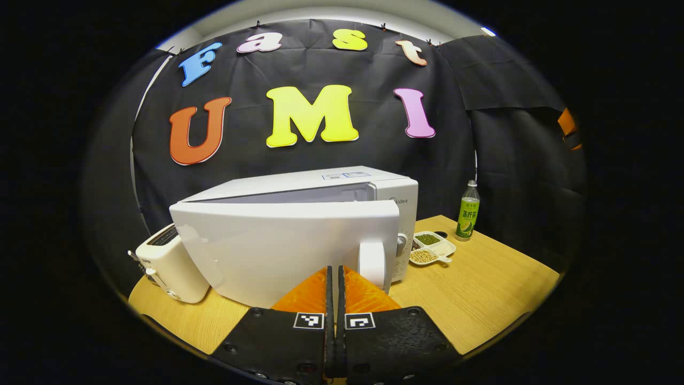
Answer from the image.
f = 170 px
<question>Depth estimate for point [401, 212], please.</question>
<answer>9.2 inches</answer>
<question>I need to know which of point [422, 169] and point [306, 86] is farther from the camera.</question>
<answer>Point [422, 169]</answer>
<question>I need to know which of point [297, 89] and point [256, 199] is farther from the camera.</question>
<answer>Point [297, 89]</answer>
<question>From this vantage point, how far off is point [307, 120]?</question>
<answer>22.2 inches</answer>
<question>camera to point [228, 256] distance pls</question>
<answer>6.3 inches</answer>
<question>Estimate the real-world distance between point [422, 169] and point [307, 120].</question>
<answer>20.6 inches</answer>
